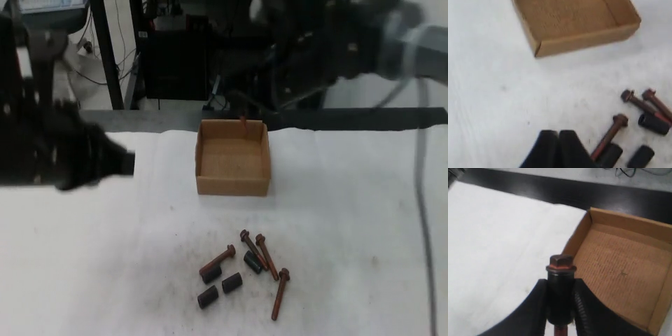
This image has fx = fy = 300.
Straight-line distance, the box at [588, 41] to the point at [466, 47]: 15.9cm.
Straight-line distance, the point at [474, 8] to the point at [450, 132]: 17.7cm.
Straight-line distance, the point at [539, 51] to the point at [583, 152]: 28.8cm.
Straight-line distance, the point at [597, 70] to the point at [646, 105]: 7.8cm.
The distance from the camera to the point at [597, 70] is 41.1cm.
The distance between the lens and the box at [588, 41] is 40.0cm.
